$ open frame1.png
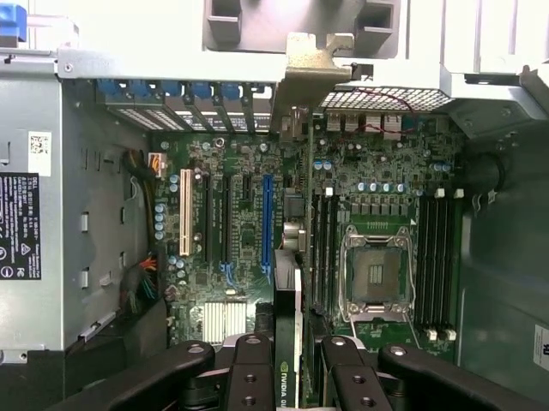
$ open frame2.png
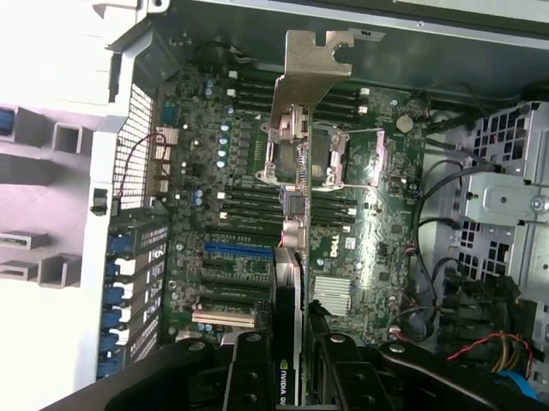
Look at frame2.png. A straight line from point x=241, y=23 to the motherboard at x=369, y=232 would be ten inches long.
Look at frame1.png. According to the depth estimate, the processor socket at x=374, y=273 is fourteen inches from the camera.
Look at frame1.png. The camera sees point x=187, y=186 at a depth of thirteen inches.
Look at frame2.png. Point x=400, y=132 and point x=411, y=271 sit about seven inches from each other.
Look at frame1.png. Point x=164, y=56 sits eight inches from the camera.
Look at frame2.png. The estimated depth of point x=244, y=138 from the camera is fifteen inches.
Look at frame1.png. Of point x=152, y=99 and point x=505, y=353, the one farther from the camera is point x=505, y=353.
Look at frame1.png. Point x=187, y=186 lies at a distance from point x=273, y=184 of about three inches.
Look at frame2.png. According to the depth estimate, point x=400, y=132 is fifteen inches from the camera.
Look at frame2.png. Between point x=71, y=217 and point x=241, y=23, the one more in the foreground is point x=241, y=23.
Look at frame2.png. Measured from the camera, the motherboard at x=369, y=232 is sixteen inches away.
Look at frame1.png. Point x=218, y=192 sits fourteen inches from the camera.
